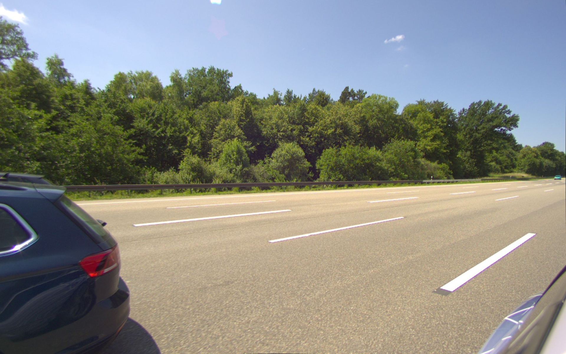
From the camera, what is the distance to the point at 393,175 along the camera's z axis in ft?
154

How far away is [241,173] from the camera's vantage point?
2861cm

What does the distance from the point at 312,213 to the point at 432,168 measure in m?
54.8

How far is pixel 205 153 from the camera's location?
131 feet

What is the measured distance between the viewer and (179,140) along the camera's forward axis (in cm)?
3563

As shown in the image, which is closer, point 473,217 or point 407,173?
point 473,217

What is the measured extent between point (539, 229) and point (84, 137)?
1026 inches

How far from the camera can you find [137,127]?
105ft

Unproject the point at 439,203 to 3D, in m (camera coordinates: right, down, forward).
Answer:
(8.34, 1.50, 15.26)

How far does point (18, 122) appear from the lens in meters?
19.7

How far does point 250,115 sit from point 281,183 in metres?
20.6

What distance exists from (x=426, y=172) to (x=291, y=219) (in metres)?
51.0

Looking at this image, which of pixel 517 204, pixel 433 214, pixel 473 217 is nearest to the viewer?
pixel 473 217

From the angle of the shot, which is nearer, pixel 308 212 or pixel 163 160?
pixel 308 212

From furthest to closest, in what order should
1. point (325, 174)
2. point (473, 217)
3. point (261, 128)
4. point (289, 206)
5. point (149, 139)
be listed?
point (261, 128), point (325, 174), point (149, 139), point (289, 206), point (473, 217)

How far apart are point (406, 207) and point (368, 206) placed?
1654mm

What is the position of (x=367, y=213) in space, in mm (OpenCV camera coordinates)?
(3390, 1465, 11245)

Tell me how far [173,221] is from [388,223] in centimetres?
661

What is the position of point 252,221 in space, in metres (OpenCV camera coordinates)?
(-0.85, 1.43, 9.20)

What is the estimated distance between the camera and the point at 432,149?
210ft

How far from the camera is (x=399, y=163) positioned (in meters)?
48.7

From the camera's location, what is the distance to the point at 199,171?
26.2m

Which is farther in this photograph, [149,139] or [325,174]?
[325,174]
